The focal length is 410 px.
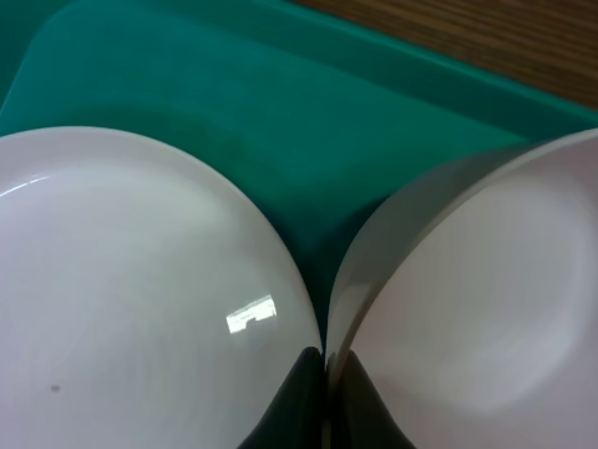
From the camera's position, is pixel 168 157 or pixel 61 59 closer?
pixel 168 157

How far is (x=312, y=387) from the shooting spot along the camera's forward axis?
74 mm

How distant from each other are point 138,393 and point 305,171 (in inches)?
4.39

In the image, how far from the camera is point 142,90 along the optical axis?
0.18m

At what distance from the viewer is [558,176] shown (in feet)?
0.36

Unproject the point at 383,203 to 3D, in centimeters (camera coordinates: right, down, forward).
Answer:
(3.5, -0.8, 16.3)

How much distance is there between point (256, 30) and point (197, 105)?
0.131 feet

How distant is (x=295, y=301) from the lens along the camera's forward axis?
146 mm

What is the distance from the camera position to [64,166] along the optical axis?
0.531 ft

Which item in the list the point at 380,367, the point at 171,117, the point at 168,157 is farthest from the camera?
the point at 171,117

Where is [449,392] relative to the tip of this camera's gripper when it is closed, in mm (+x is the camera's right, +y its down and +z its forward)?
(44, 22, 39)

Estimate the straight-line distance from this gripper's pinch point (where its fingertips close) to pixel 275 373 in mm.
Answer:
67

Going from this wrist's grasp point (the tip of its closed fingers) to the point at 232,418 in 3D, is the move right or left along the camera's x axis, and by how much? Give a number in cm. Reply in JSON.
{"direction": "left", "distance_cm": 3.2}

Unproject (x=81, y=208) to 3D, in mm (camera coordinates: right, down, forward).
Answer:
(-87, -6, 168)

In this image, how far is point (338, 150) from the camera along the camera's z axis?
0.17 m

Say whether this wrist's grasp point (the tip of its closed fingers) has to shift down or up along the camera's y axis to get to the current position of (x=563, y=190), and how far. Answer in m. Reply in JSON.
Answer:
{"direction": "up", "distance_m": 0.045}

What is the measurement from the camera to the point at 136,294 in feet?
0.55

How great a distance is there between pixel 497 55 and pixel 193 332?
17.7 centimetres

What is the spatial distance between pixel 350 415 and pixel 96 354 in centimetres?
13.9

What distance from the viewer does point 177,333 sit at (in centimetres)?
16.5

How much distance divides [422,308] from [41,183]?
0.15 m

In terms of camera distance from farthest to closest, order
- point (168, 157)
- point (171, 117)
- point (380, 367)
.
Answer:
point (171, 117), point (168, 157), point (380, 367)

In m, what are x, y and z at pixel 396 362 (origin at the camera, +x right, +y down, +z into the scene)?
(0.033, 0.046, 0.134)

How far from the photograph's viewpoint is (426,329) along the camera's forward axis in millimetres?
133

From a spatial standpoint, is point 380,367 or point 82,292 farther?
point 82,292

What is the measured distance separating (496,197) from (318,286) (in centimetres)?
7.8
